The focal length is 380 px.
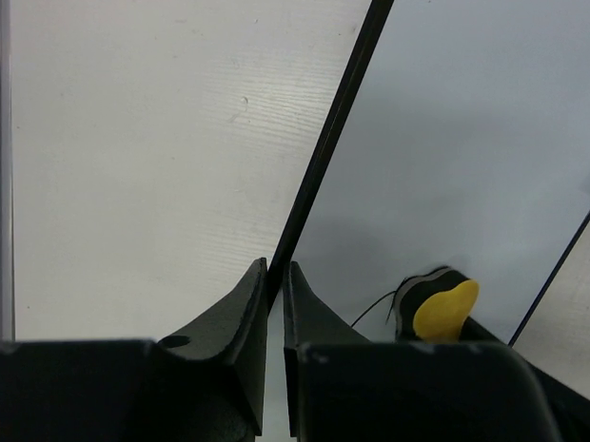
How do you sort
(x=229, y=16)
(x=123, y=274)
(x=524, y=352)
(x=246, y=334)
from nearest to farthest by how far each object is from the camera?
(x=246, y=334)
(x=229, y=16)
(x=524, y=352)
(x=123, y=274)

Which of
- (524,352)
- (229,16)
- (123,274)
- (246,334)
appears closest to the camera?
(246,334)

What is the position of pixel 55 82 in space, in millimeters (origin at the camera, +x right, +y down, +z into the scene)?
(-191, -111, 295)

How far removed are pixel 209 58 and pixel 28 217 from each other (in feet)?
0.699

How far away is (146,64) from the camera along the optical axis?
28.3 centimetres

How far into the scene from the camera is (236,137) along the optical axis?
285 mm

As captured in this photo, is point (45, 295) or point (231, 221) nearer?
point (231, 221)

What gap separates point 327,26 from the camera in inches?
10.29

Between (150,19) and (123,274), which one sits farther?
(123,274)

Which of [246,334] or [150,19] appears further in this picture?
[150,19]

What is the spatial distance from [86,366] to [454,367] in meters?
0.032

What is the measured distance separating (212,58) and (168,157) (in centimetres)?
8.2

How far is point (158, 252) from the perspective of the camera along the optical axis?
31.3 cm

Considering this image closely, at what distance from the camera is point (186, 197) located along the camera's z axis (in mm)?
300

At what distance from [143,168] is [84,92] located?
0.246 ft

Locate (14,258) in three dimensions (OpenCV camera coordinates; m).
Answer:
(-0.255, 0.034, 0.334)

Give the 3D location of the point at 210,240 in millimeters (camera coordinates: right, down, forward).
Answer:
(-69, 16, 305)

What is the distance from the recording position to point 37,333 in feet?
1.143

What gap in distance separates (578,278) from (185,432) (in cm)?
31.9

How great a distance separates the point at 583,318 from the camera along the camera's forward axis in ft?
0.914

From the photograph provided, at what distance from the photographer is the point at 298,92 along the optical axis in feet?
0.895

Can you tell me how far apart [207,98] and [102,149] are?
99mm

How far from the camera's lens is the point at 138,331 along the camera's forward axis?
332mm
